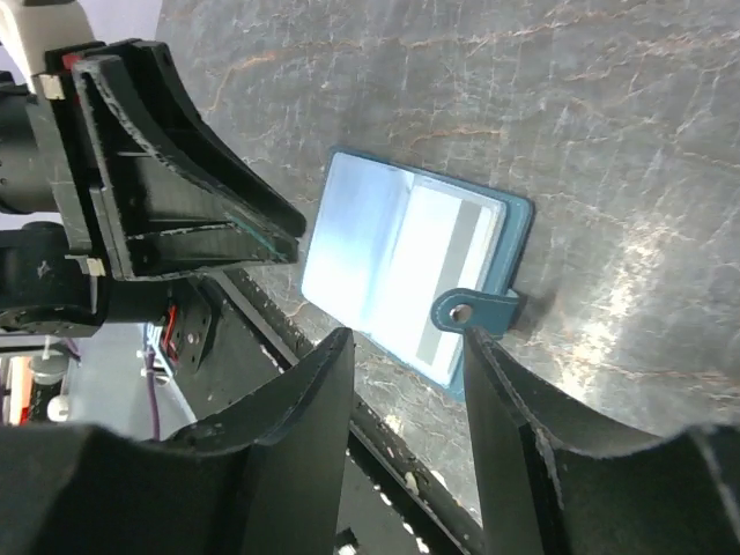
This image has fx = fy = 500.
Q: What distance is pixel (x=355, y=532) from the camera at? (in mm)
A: 305 millimetres
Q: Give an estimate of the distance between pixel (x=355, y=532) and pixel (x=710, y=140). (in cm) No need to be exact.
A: 28 centimetres
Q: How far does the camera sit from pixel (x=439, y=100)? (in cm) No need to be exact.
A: 27 centimetres
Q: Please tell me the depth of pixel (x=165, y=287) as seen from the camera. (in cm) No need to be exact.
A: 49 centimetres
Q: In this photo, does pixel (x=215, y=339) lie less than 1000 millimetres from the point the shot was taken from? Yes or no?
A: yes
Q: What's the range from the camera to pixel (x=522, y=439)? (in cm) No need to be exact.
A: 7 centimetres
